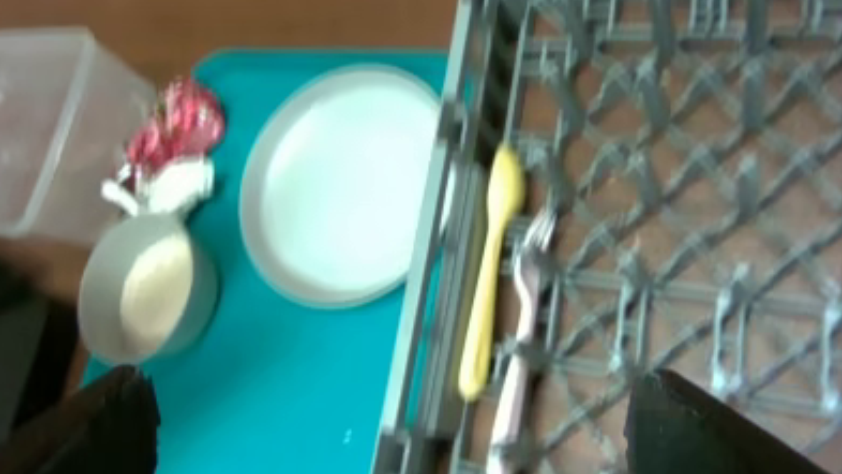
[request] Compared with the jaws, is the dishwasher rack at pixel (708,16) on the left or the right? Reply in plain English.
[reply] I'd say right.
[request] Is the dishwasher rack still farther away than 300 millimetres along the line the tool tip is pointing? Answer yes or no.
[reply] Yes
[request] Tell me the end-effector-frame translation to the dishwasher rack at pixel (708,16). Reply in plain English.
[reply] Go 204 millimetres to the right, 37 millimetres down and 375 millimetres forward.
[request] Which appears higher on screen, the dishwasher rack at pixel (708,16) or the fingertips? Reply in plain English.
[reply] The dishwasher rack at pixel (708,16) is higher in the image.
